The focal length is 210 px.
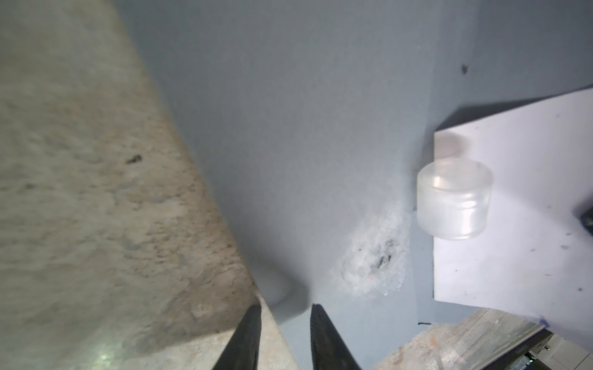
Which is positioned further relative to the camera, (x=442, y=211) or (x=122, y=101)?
(x=442, y=211)

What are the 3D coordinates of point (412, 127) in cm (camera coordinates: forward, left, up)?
(7.7, -4.7, 2.4)

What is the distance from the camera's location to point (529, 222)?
0.09 m

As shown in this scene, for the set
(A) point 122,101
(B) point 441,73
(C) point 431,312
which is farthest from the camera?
(C) point 431,312

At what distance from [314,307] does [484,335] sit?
0.980 ft

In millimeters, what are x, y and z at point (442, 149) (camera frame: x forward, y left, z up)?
(84, -63, 18)

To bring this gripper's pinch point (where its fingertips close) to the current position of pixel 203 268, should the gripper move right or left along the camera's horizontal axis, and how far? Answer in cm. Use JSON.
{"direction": "left", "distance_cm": 3.0}

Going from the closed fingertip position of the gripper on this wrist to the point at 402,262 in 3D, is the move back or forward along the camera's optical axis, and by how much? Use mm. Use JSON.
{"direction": "forward", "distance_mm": 21}

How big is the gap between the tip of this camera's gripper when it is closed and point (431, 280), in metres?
0.10

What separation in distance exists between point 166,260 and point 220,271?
1.9 centimetres

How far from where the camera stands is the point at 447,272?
12.7 cm

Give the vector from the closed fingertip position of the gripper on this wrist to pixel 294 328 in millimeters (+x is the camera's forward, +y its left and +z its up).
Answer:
(15, -5, -14)

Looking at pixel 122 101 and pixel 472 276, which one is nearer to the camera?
pixel 122 101

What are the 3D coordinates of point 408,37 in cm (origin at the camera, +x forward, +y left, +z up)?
(6.4, -3.8, 4.6)

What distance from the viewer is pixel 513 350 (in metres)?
0.33

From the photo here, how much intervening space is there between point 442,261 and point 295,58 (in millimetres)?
132

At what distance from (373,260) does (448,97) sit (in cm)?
7.4

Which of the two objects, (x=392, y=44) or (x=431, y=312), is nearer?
(x=392, y=44)

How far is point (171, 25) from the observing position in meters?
0.05

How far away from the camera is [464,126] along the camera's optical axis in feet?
0.26

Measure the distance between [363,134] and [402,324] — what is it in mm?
142

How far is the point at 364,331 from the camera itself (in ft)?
0.44

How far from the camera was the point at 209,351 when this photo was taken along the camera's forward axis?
0.09 m

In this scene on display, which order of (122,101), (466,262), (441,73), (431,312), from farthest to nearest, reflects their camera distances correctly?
(431,312), (466,262), (441,73), (122,101)

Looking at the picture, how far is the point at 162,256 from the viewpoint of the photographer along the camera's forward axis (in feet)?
0.23

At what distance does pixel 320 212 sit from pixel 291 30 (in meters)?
0.06

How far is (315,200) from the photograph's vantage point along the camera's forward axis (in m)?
0.08
